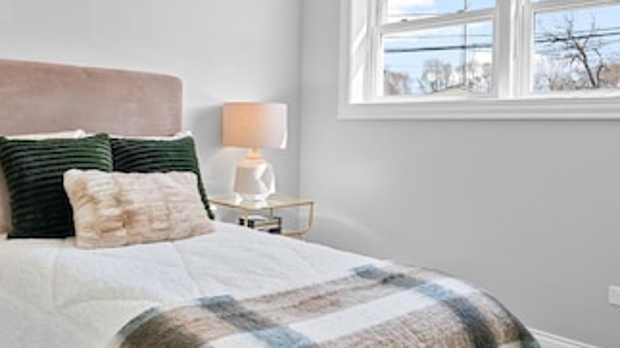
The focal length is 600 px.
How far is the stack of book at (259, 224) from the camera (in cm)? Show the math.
Endpoints: (237, 221), (281, 225)
Physical size ≈ 27.3 cm
Apparent size = sqrt((281 - 237)^2 + (225 - 221)^2) = 44 px
Distance = focal length * physical size / apparent size = 600 * 27.3 / 44 = 372.3 cm
